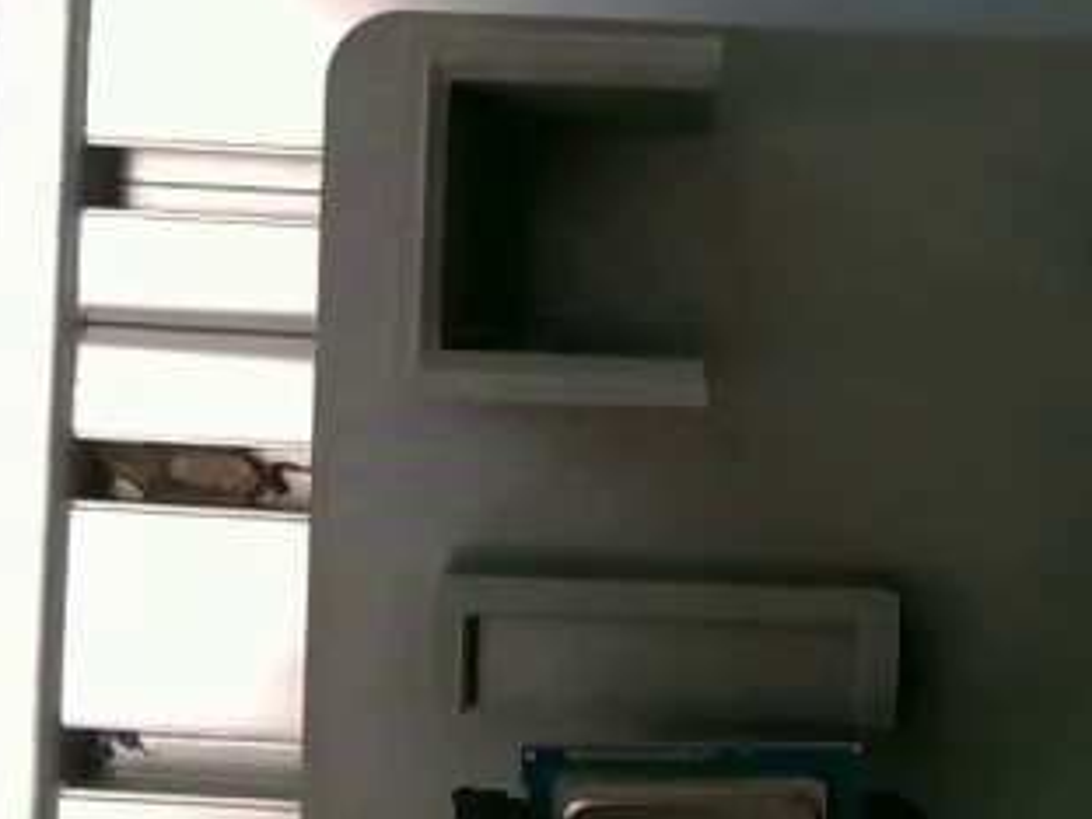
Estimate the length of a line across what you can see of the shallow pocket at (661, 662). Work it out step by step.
Physical size ≈ 5.7 cm
Opposite edges: (435, 655), (896, 671)
Size in the image = √((896 - 435)² + (671 - 655)²) = 461 px
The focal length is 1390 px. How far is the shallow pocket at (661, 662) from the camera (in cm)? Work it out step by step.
Distance from the camera = focal length · physical size / size in the image = 1390 · 5.7 / 461 = 17.2 cm
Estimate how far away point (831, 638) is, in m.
0.173
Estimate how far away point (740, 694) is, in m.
0.174
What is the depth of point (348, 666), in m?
0.181
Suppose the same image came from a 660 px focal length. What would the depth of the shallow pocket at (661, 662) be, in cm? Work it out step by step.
Distance from the camera = focal length · physical size / size in the image = 660 · 5.7 / 461 = 8.2 cm
